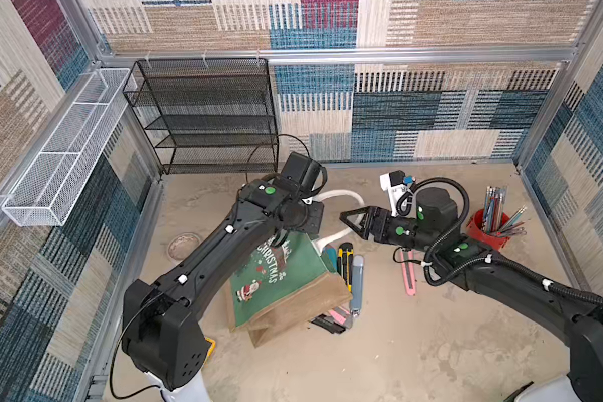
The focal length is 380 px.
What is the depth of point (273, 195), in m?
0.589
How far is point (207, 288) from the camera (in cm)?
48.5
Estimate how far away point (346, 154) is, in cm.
124.9
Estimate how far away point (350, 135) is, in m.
1.194
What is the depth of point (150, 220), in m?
1.130
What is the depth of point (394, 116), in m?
1.139
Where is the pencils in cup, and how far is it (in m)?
(494, 197), 0.948 m
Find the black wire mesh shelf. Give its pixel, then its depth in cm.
(191, 114), 112.5 cm
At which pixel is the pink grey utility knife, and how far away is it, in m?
(346, 319), 0.899 m
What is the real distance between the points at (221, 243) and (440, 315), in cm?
61.0
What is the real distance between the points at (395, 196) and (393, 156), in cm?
53.2
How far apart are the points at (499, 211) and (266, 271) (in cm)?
59.1
